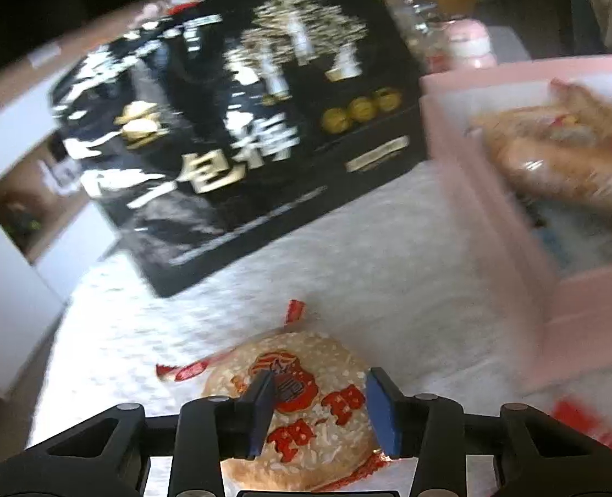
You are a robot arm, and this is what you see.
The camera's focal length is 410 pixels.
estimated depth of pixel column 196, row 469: 7 centimeters
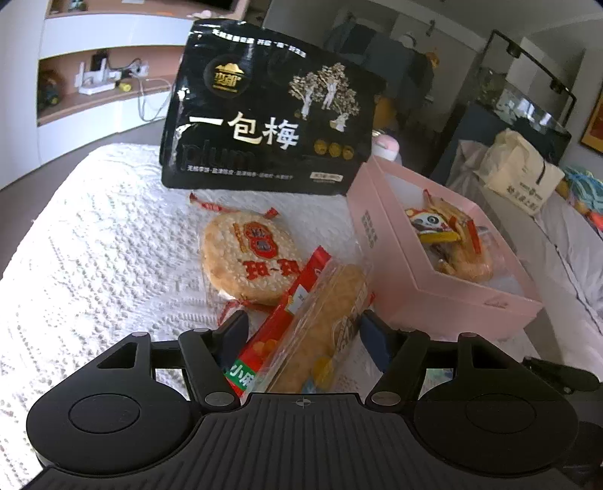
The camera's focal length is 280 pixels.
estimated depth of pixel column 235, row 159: 26 centimeters
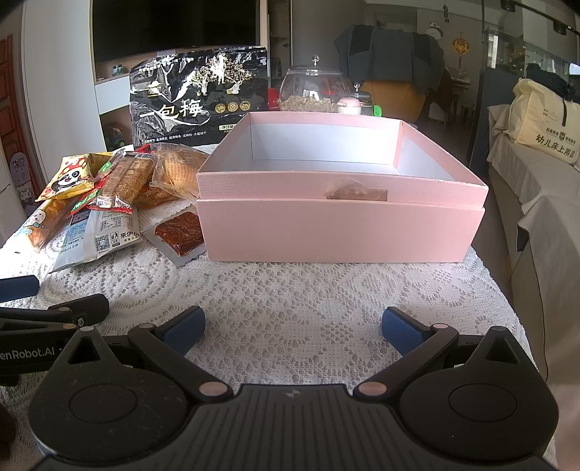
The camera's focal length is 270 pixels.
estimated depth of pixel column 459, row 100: 290 centimeters
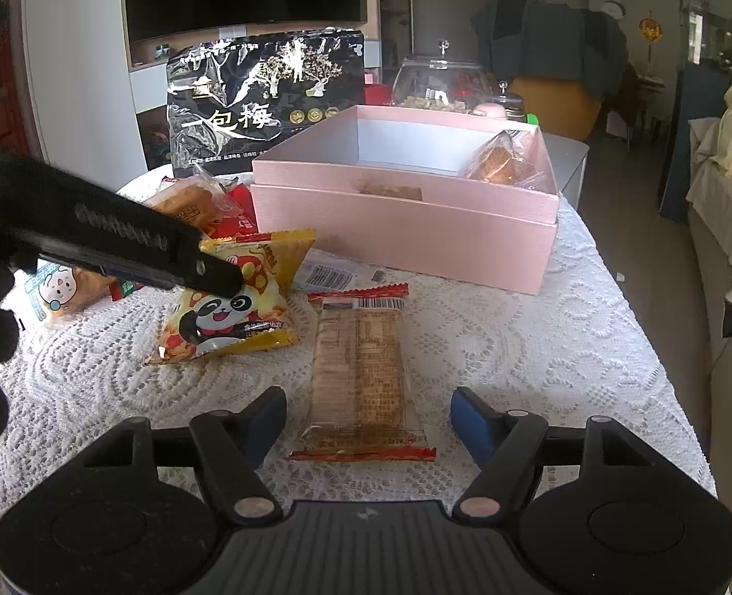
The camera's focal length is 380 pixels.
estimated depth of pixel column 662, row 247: 132 centimeters
